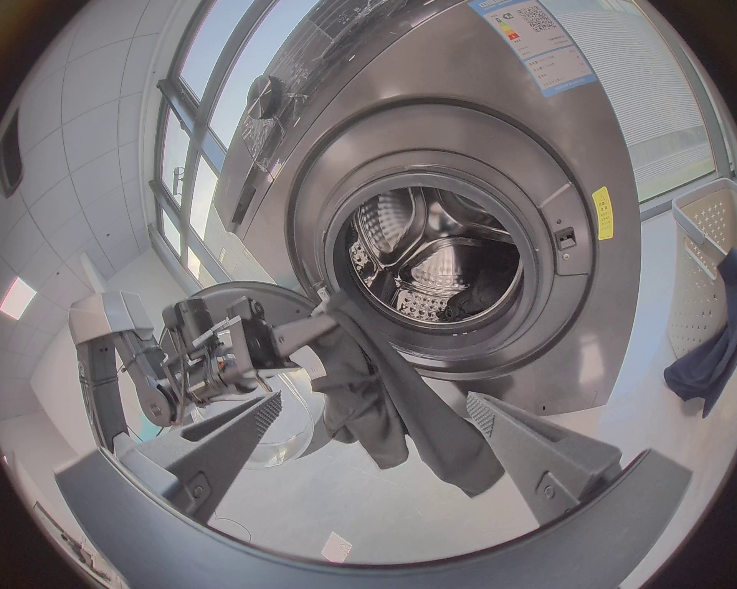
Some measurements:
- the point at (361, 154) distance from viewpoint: 7.8 in
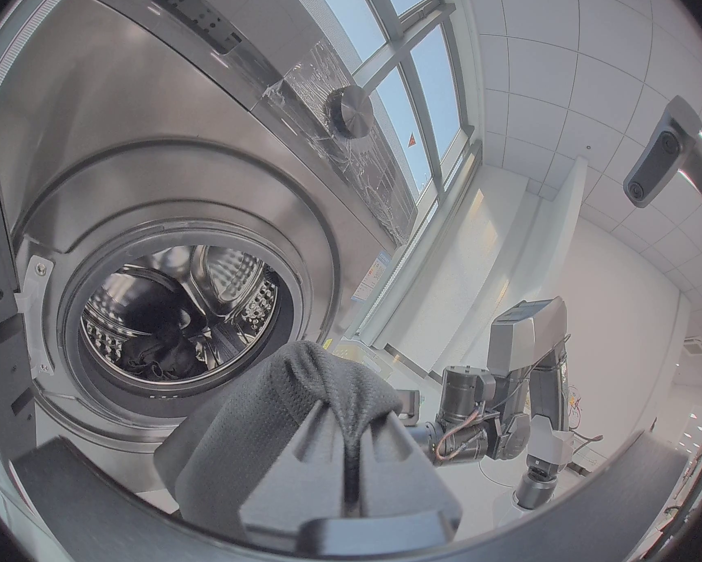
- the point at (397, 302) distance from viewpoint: 88.4 in
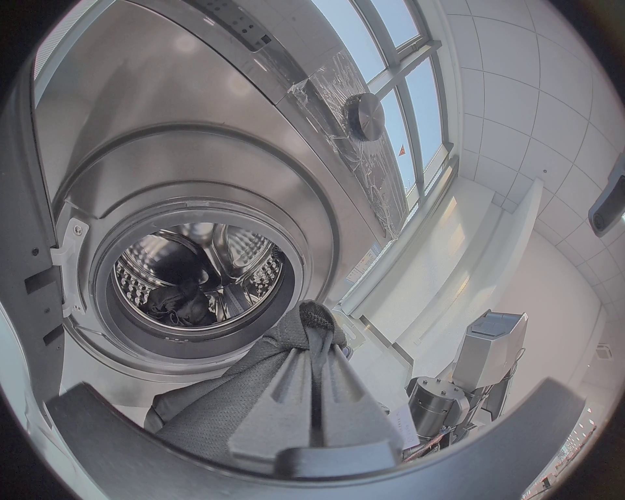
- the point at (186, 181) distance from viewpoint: 4.9 in
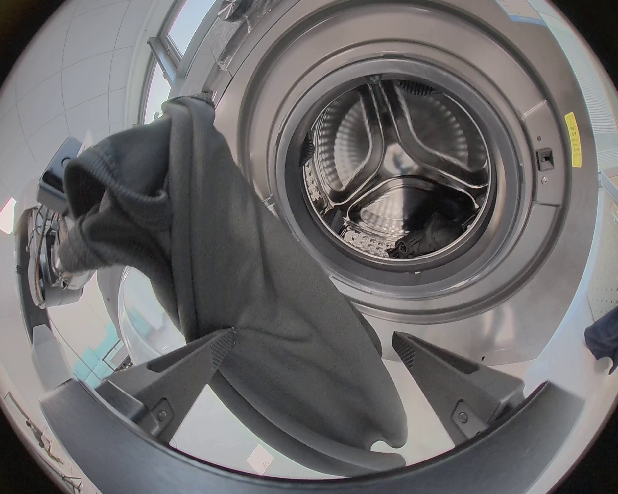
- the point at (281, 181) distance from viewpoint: 9.7 in
